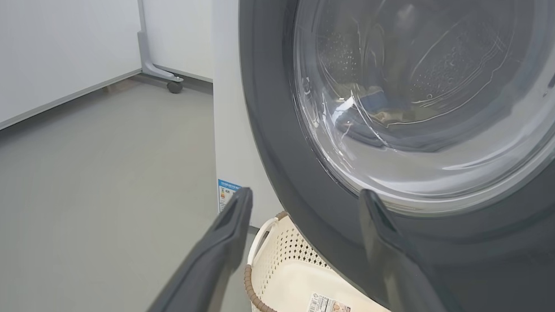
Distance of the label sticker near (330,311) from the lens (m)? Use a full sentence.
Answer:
The z-distance from the camera to the label sticker near (330,311) is 0.521 m.
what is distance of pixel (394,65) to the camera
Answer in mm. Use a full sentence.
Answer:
In this image, the depth of pixel (394,65) is roughly 393 mm.
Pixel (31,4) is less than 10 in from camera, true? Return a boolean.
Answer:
False
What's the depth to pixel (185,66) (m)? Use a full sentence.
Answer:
Pixel (185,66) lies at roughly 1.199 m from the camera.
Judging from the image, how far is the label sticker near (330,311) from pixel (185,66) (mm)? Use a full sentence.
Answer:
The direct distance between the label sticker near (330,311) and pixel (185,66) works out to 1072 mm.
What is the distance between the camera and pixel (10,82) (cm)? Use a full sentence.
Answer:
In this image, the depth of pixel (10,82) is roughly 83.1 cm.
